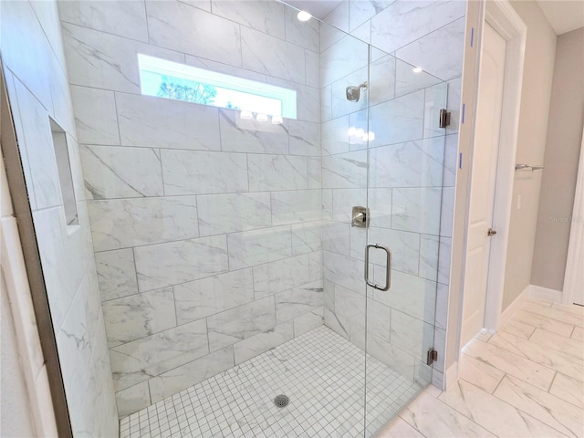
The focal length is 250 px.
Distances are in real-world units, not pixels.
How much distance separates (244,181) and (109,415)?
1409mm

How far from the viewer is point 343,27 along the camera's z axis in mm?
1877

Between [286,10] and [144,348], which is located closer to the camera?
[144,348]

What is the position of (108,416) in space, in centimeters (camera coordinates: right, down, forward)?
(-81, 87, 109)

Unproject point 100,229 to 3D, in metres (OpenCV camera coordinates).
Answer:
(-1.01, 0.06, 1.31)

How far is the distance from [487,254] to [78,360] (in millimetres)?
2576

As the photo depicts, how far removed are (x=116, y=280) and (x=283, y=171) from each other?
1275 mm

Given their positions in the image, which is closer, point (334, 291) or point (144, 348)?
point (144, 348)

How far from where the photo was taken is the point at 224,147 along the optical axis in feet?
5.38

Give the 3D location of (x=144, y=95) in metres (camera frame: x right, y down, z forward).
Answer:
(-0.82, -0.69, 1.37)

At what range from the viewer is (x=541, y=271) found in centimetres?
261

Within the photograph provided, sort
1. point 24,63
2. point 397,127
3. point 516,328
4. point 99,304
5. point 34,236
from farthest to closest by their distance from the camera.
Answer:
point 516,328 → point 397,127 → point 99,304 → point 24,63 → point 34,236

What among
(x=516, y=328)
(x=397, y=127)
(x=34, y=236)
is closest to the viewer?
(x=34, y=236)

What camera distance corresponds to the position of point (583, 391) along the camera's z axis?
1502 mm

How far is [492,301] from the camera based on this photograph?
2.08 m

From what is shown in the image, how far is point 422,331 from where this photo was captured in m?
1.60

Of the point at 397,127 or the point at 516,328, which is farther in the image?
the point at 516,328

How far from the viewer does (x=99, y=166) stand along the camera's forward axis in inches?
50.4

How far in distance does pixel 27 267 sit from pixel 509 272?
299 cm

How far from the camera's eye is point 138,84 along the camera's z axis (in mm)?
1349

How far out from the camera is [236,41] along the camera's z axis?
1.64m

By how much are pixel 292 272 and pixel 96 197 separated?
141cm

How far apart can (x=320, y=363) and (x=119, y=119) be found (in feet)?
6.76
